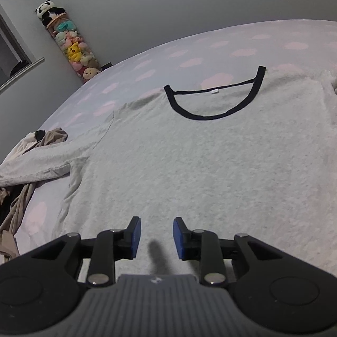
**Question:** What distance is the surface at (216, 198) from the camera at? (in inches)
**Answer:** 7.0 in

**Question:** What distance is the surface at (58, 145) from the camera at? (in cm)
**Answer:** 39.8 cm

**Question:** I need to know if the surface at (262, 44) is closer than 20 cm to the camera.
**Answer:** no

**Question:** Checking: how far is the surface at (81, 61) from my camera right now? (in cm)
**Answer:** 167.5 cm

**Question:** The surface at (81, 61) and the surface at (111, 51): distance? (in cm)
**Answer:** 32.0 cm

